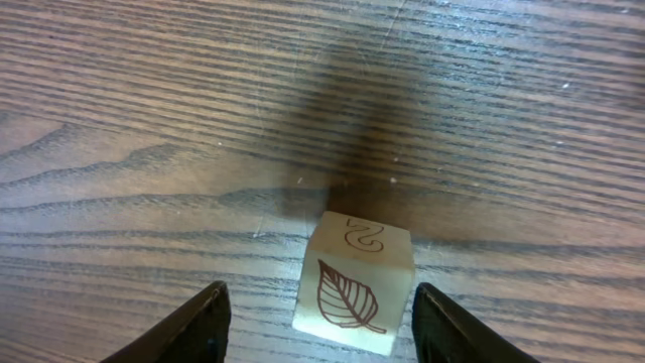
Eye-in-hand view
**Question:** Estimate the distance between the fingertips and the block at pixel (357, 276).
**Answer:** 14 millimeters

